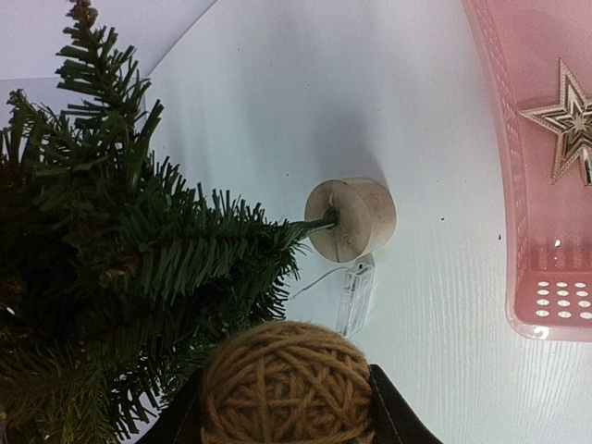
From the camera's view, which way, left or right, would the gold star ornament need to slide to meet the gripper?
left

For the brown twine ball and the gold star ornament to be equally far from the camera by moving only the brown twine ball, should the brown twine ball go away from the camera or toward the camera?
away from the camera

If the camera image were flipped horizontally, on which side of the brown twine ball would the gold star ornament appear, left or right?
left

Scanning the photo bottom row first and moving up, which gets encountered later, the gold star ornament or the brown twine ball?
the gold star ornament

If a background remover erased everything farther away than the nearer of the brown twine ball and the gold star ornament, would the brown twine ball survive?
yes

